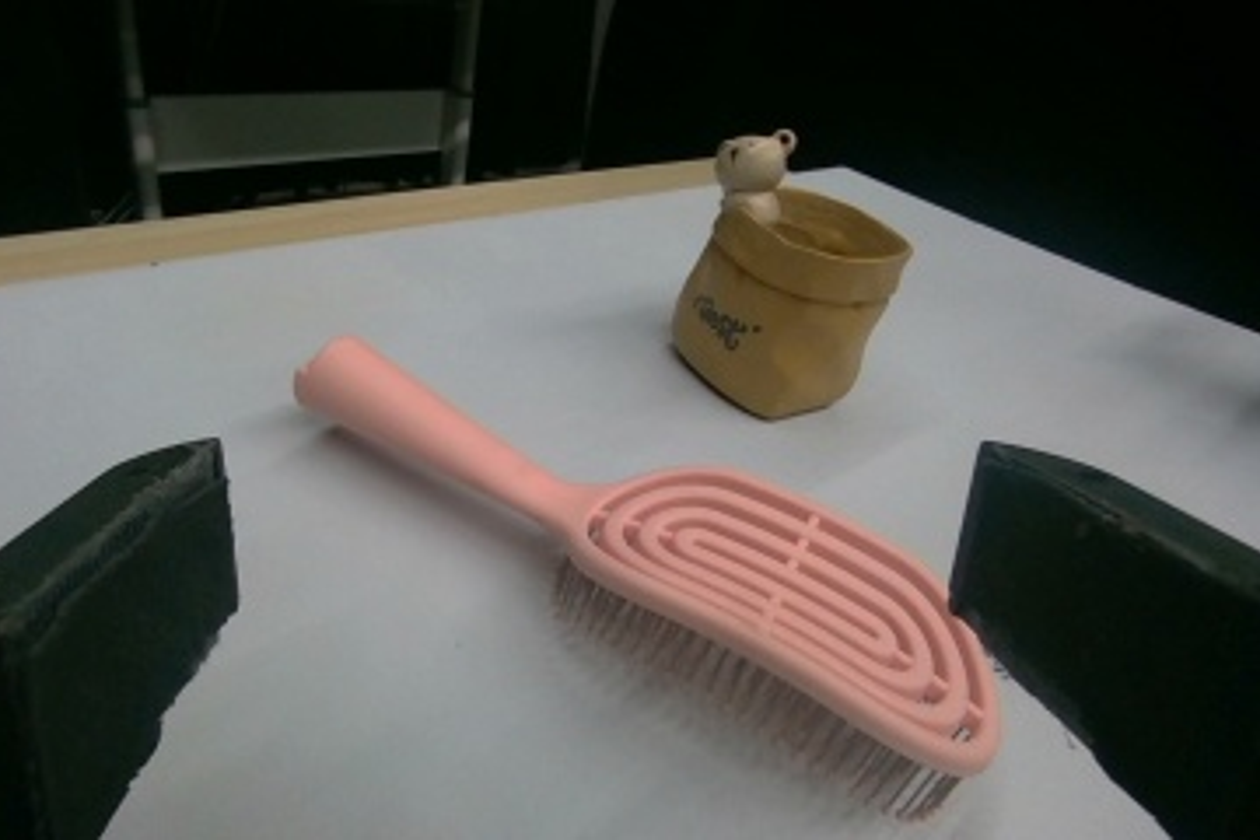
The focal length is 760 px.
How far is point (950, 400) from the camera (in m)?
0.372
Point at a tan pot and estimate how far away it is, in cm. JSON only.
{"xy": [789, 288], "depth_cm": 29.4}
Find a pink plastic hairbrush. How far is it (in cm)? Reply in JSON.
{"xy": [810, 628], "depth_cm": 19.0}
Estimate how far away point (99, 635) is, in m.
0.064
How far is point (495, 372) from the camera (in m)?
0.327
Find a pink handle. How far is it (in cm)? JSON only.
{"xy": [351, 383], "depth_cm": 25.0}
